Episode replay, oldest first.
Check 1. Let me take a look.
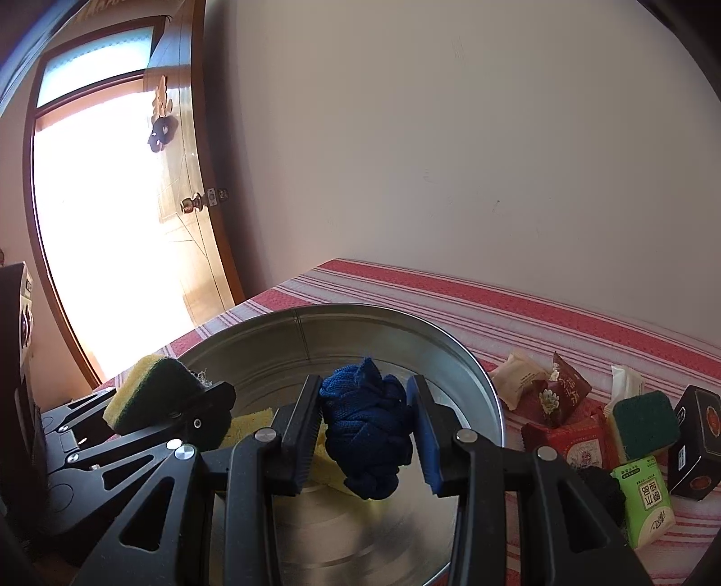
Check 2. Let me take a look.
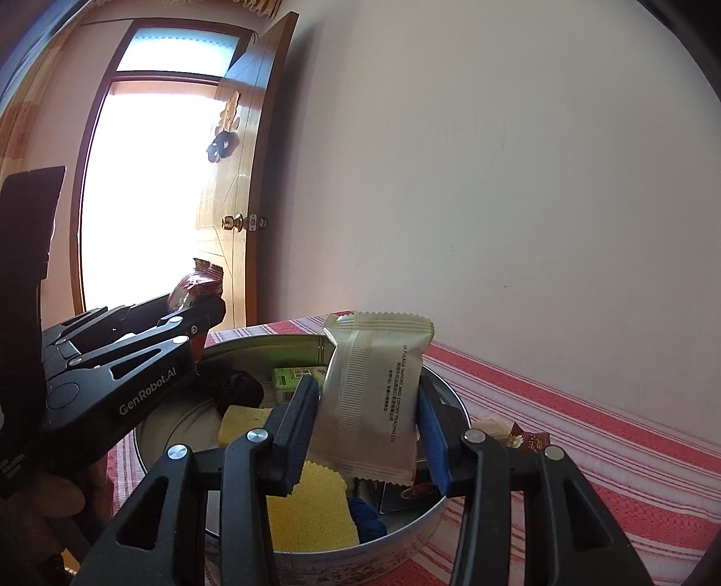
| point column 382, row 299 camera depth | 60.3 cm. |
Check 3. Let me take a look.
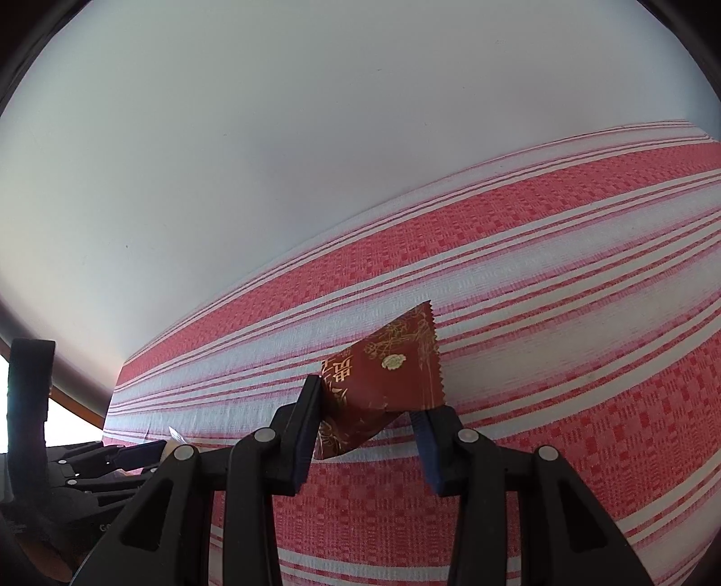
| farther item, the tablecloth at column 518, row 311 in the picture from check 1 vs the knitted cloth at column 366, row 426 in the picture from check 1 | The tablecloth. |
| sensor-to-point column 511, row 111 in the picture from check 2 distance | 32.9 cm. |
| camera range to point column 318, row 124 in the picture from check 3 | 21.1 cm. |
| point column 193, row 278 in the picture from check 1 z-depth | 103.2 cm. |
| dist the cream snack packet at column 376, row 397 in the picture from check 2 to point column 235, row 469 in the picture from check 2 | 6.0 cm. |
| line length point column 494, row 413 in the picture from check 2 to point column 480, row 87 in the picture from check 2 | 53.2 cm. |
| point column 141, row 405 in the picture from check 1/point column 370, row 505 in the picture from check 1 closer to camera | Point column 141, row 405 in the picture from check 1. |
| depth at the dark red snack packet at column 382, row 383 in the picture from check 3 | 10.4 cm. |
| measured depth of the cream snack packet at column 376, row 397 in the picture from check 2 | 10.5 cm. |
